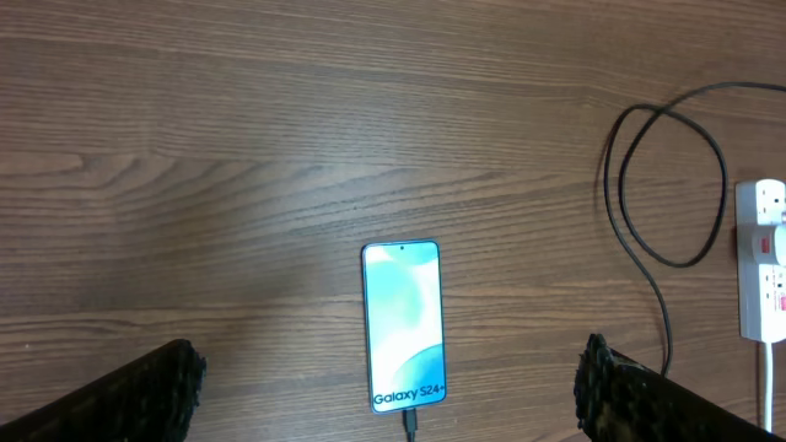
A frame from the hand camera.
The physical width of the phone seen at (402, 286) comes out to 0.075 metres.
